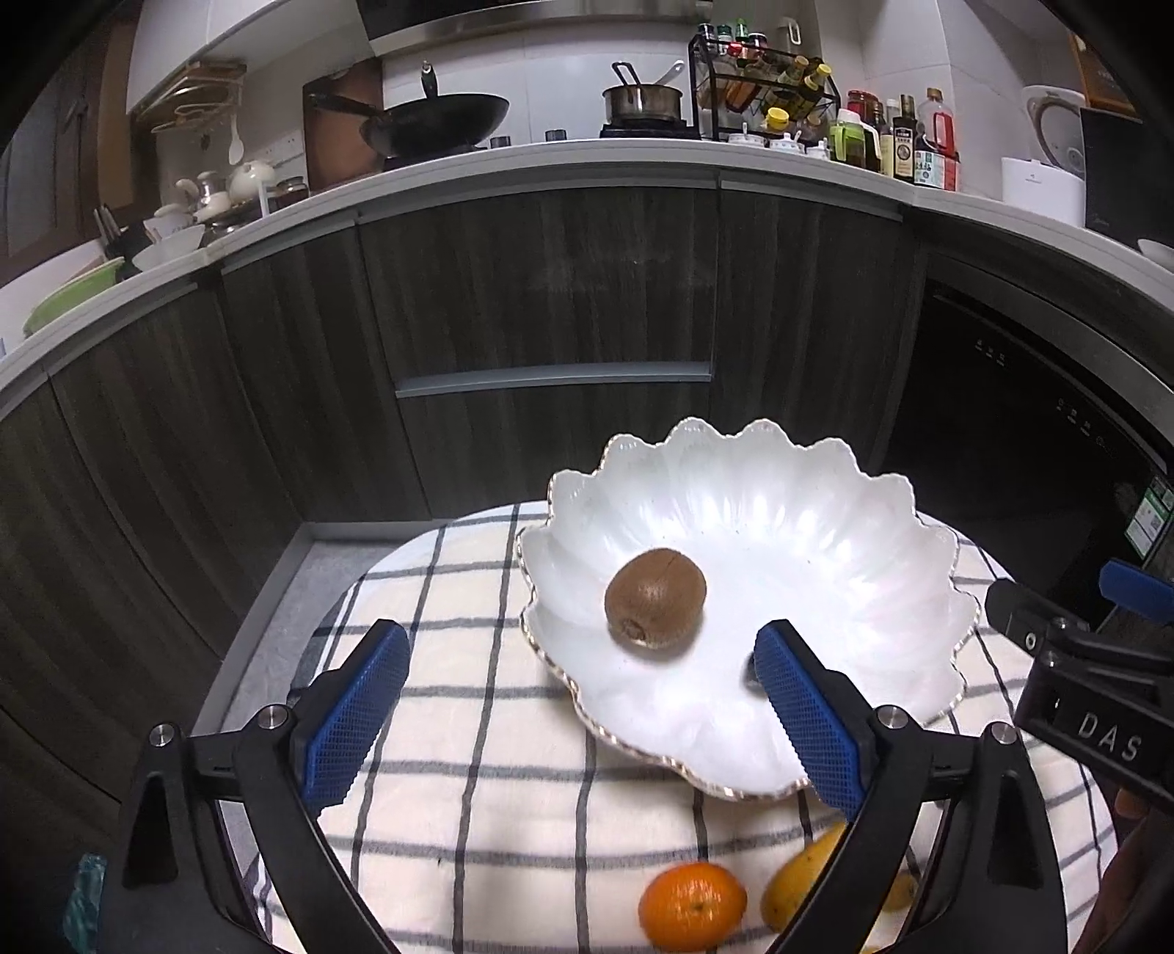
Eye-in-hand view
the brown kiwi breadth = 5.9 cm
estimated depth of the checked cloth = 23.3 cm
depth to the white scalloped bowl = 31.9 cm
